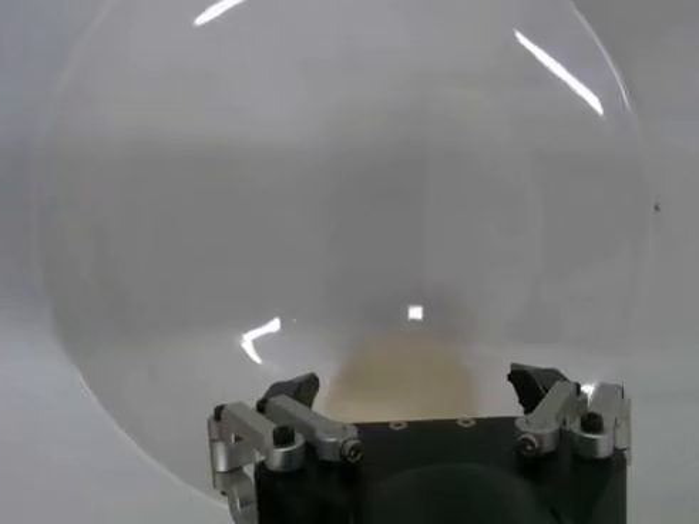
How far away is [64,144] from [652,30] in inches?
12.90

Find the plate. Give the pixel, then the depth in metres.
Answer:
[329, 185], 0.253 metres

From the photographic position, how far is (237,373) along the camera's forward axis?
0.253m

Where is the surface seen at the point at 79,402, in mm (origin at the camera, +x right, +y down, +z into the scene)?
(-136, 71, 247)

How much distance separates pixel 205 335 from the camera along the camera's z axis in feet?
0.821

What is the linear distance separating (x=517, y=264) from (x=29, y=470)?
27.7 centimetres

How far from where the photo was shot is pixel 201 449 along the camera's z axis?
25.1cm

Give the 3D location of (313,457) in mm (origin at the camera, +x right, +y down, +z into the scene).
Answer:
(-11, 62, 149)

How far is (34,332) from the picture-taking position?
9.64 inches

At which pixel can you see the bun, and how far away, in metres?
(409,373), 0.261 metres

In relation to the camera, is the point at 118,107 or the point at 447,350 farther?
the point at 447,350

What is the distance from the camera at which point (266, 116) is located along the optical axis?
0.248m

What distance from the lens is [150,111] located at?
23.7 cm

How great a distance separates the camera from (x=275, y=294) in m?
0.254

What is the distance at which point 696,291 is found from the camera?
0.901ft

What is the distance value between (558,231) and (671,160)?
0.290ft

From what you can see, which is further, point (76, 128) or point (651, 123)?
point (651, 123)

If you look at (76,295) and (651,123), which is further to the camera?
(651,123)

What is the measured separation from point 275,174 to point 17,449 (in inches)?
7.41
